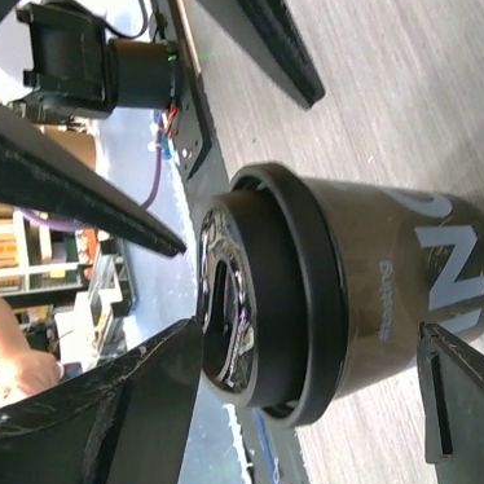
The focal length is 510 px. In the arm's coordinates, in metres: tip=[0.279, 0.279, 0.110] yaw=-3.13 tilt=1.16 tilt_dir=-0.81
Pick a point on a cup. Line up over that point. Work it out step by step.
Cup: at (322, 277)
Going straight down, the gripper lands at: (305, 335)
Gap right in the image ≈ 0.008 m
Gap up in the image ≈ 0.018 m
Image right, in the arm's axes = (cos(yaw), sin(yaw)) = (cos(-3.13), sin(-3.13)) = (-1.000, -0.012)
Image up, in the arm's axes = (-sin(yaw), cos(yaw)) = (0.012, -1.000)
Move = gap right × image right + gap up × image up = 0.008 × (-1.000, -0.012) + 0.018 × (0.012, -1.000) = (-0.008, -0.018) m
Target = tip + move = (0.279, 0.279) + (-0.008, -0.018) = (0.271, 0.261) m
Distance to move = √((-0.008)² + (-0.018)²) = 0.01970 m
Lined up before the move (within 0.02 m)? 0.01970 < 0.02, so yes
